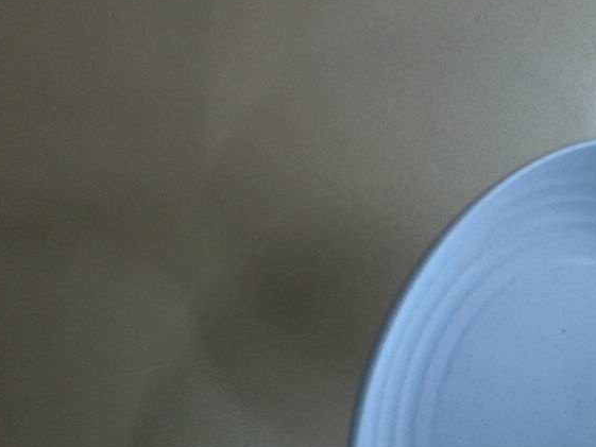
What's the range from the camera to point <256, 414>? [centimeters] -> 21.7 centimeters or so.
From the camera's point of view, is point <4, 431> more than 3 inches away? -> yes
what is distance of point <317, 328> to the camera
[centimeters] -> The camera is 22.0 centimeters from point <317, 328>.
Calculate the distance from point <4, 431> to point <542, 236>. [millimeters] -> Around 208 millimeters, point to point.
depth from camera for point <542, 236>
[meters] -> Approximately 0.173 meters.
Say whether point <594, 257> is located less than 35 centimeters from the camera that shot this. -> yes
